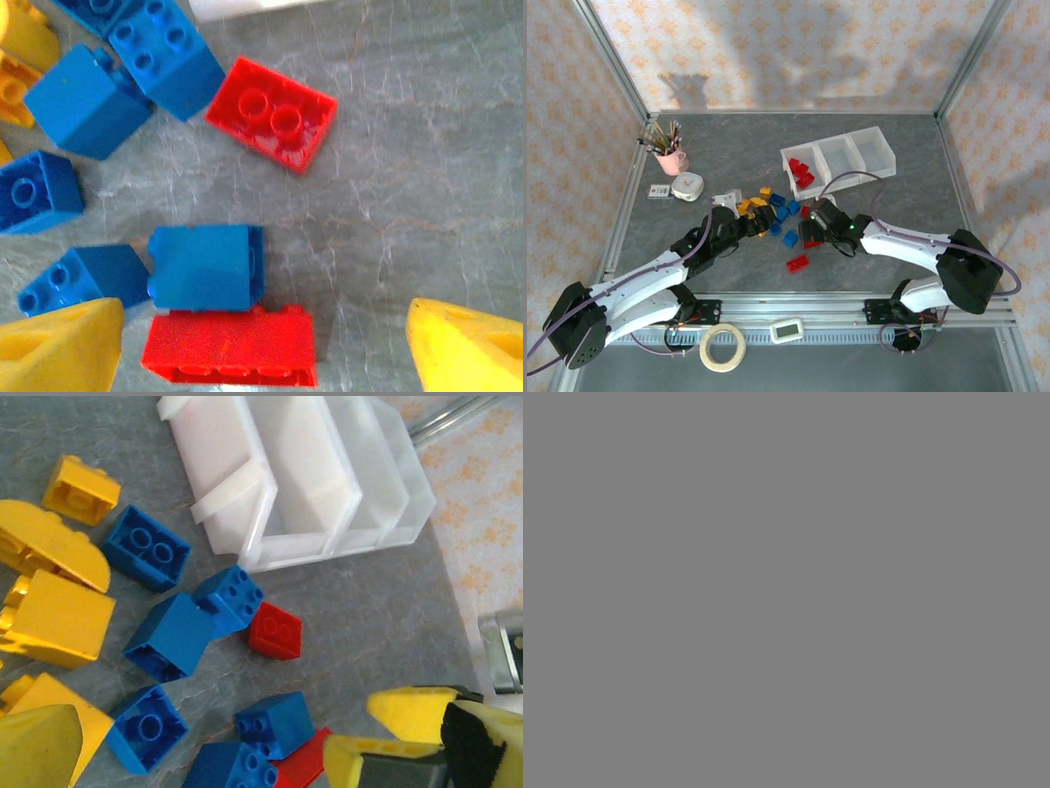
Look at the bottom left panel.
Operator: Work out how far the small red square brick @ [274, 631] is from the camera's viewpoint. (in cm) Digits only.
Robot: 27.8
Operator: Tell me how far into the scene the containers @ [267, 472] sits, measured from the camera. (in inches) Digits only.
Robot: 9.2
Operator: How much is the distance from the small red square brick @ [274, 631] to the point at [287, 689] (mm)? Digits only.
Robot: 54
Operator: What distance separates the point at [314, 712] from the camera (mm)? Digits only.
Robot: 313
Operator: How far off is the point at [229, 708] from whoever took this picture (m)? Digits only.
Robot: 0.254
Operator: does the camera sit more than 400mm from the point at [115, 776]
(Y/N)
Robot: N.
